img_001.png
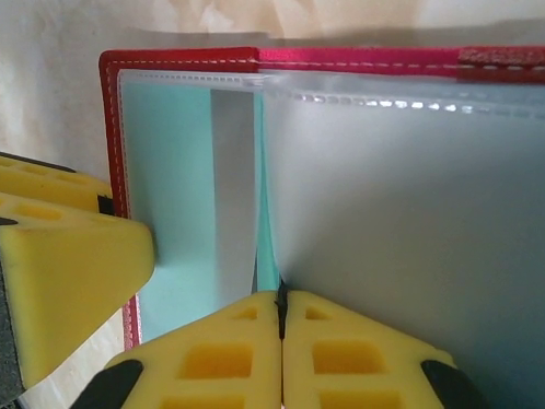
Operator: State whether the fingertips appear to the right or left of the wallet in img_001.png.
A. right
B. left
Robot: B. left
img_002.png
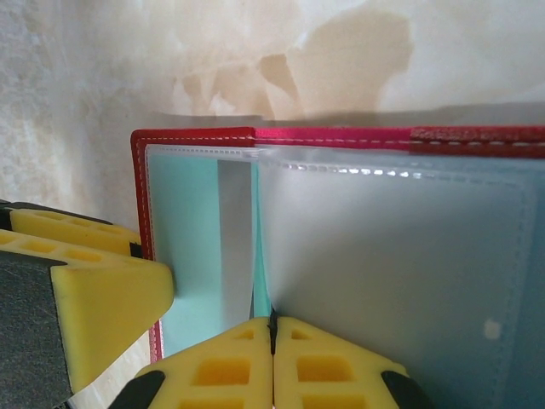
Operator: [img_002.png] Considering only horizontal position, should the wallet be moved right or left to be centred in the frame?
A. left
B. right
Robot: A. left
